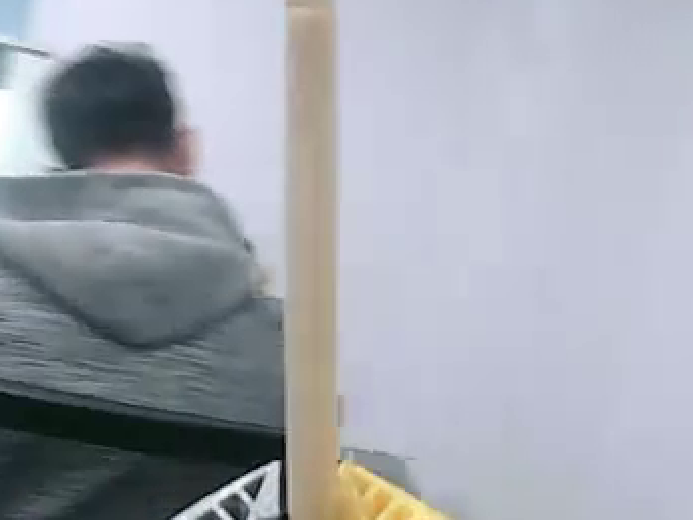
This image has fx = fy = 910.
So is point (369,115) further from the camera than 3 m, would you say? True or false?
Answer: False
If I'm looking through this camera, how far away is point (133,474)?
Answer: 0.7 m
Report the point-to-point distance between point (643,478) and point (514,33).
Answer: 0.9 m
In this picture, how far from the camera is point (440,432)?
Answer: 1.8 m
Judging from the image, how far is point (369,115) from point (369,21)?
Answer: 0.2 m
Check whether the distance from the camera to point (369,21) is below 1 m. True or false?
Answer: False
Would point (643,478) be more than 0.9 m from the camera in this shot? True or false?
Answer: True
what is distance of point (591,103) to the camera
Answer: 1.7 m
